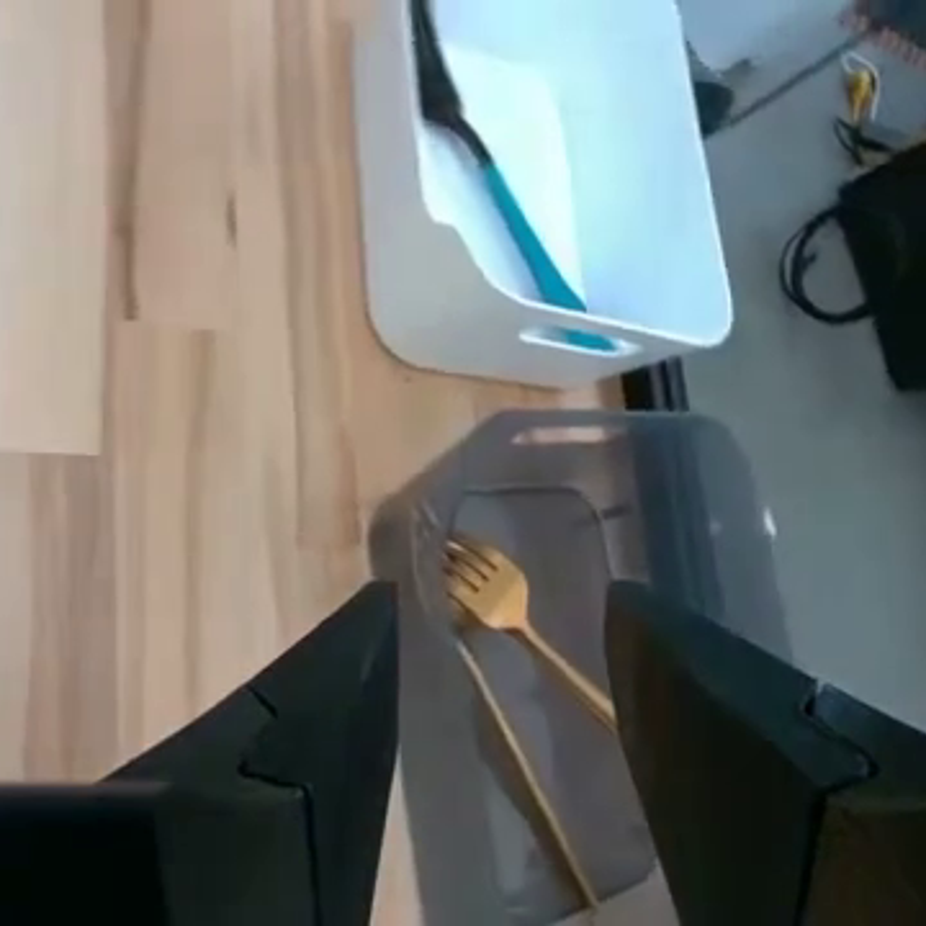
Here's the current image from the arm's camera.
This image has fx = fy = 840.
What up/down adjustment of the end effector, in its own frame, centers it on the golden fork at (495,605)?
Down: 0.098 metres.

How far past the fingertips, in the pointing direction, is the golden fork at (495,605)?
0.170 metres.

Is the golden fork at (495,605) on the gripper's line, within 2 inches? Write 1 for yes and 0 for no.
0

